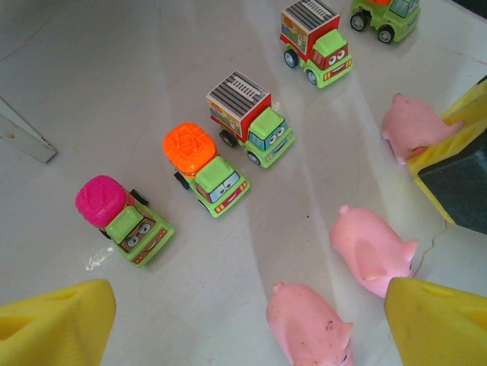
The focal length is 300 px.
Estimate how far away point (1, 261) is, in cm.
18.9
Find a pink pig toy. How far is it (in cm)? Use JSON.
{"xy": [312, 335], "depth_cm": 13.1}
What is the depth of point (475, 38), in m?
0.213
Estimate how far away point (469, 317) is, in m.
0.068
